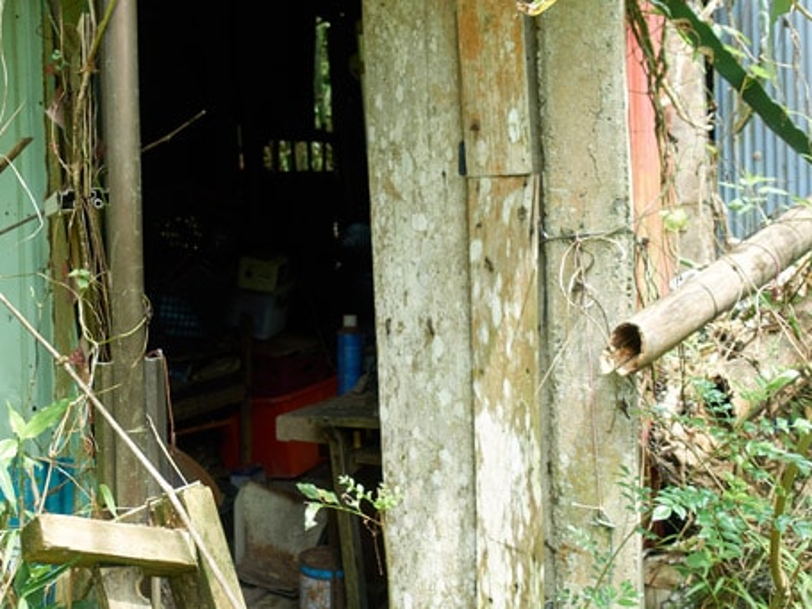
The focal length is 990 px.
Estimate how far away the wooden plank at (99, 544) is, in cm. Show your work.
Edge pixels: (21, 536), (196, 552)
Actual size ≈ 31.1 cm
Apparent size = √((196 − 21)² + (552 − 536)²) = 176 px
Distance = focal length × actual size / apparent size = 990 × 31.1 / 176 = 174.9 cm
